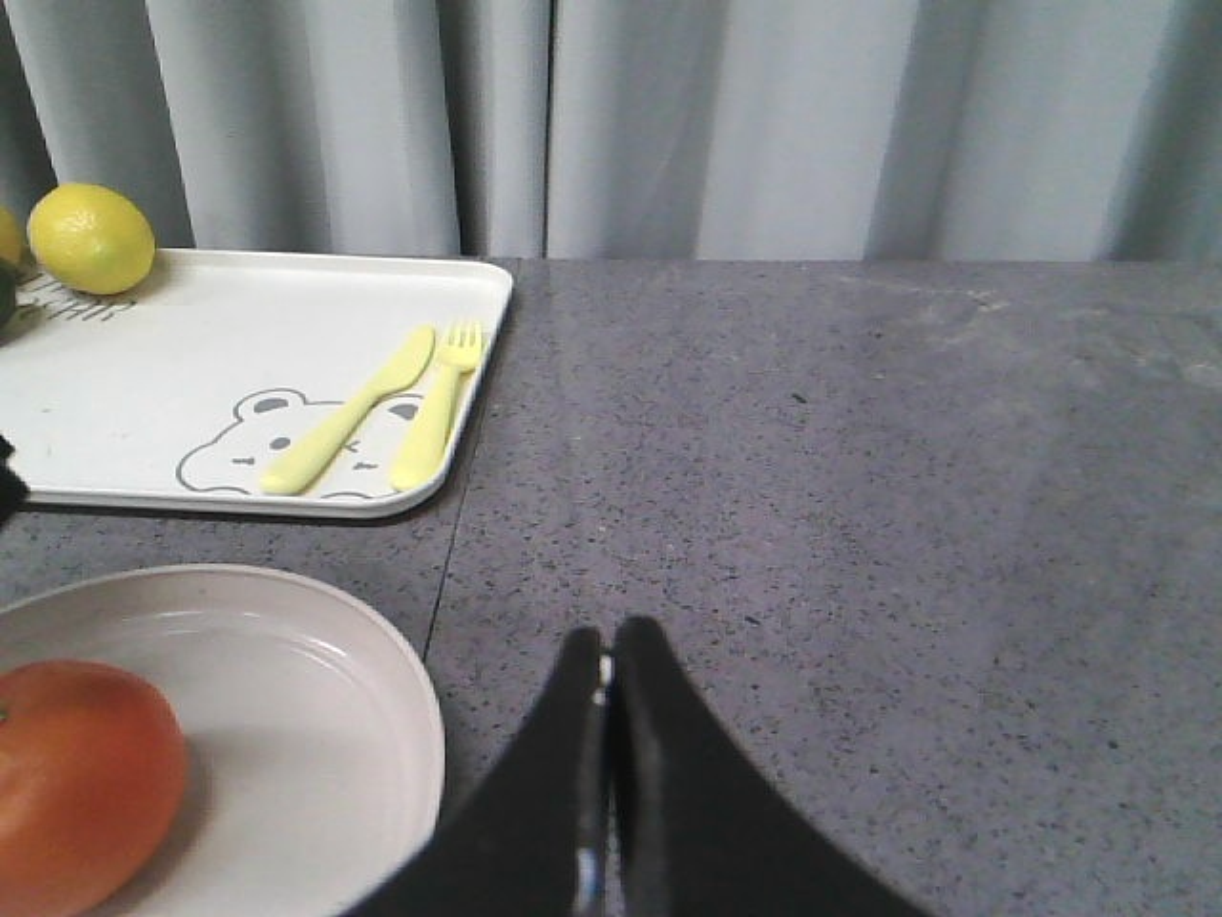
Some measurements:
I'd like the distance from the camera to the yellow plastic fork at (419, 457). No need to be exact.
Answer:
17 inches
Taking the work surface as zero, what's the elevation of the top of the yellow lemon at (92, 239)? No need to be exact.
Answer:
3 inches
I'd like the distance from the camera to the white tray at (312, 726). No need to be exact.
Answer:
13 inches
